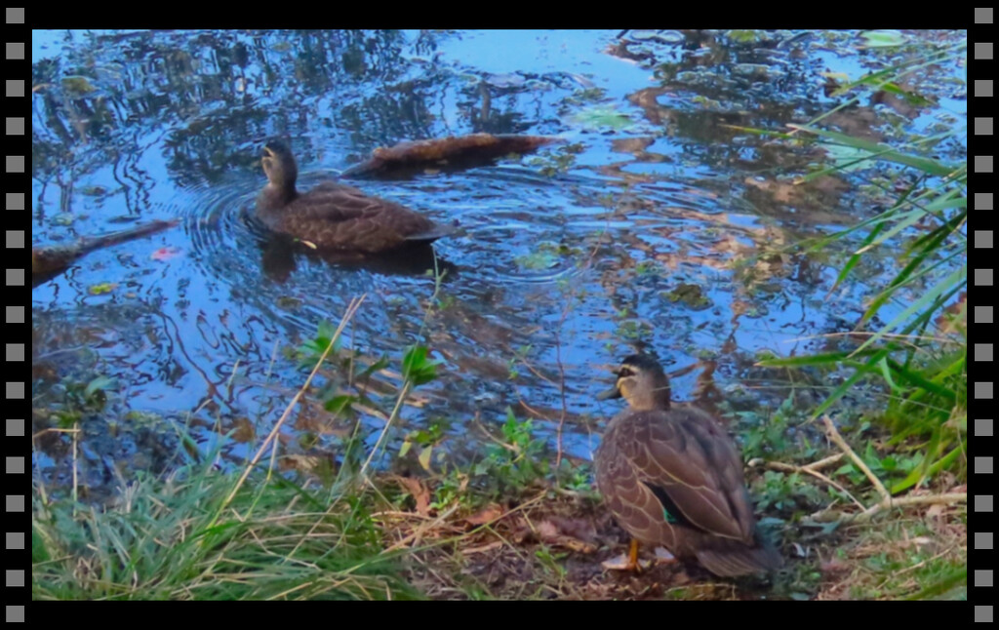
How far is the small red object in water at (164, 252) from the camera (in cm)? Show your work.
Endpoints: (151, 258), (181, 249)
Actual size ≈ 18.5 cm
Apparent size = √((181 - 151)² + (258 - 249)²) = 31 px
Focal length ≈ 1090 px
Distance = focal length × actual size / apparent size = 1090 × 18.5 / 31 = 650.5 cm
